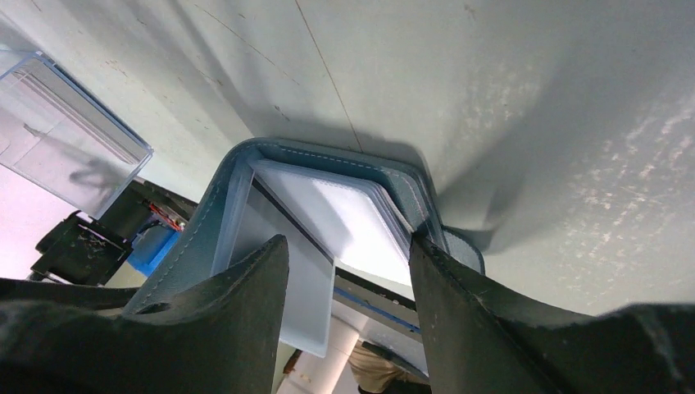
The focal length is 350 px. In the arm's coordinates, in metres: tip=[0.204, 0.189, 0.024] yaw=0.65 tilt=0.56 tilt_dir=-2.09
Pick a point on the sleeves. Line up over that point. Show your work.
Sleeves: at (344, 217)
Where the gripper would land: (355, 228)
Error right in the picture ≈ -0.004 m
Error up in the picture ≈ 0.006 m
Picture right, in the arm's axes = (cos(yaw), sin(yaw)) = (cos(0.65), sin(0.65)) = (0.796, 0.605)
Picture up, in the arm's axes = (-sin(yaw), cos(yaw)) = (-0.605, 0.796)
Move = error right · picture right + error up · picture up = -0.004 · (0.796, 0.605) + 0.006 · (-0.605, 0.796) = (-0.007, 0.002) m
Target = tip + move = (0.204, 0.189) + (-0.007, 0.002) = (0.197, 0.191) m
Distance to move = √((-0.007)² + 0.002²) = 0.007 m
Lined up already (within 0.02 m)? 0.007 < 0.02, so yes
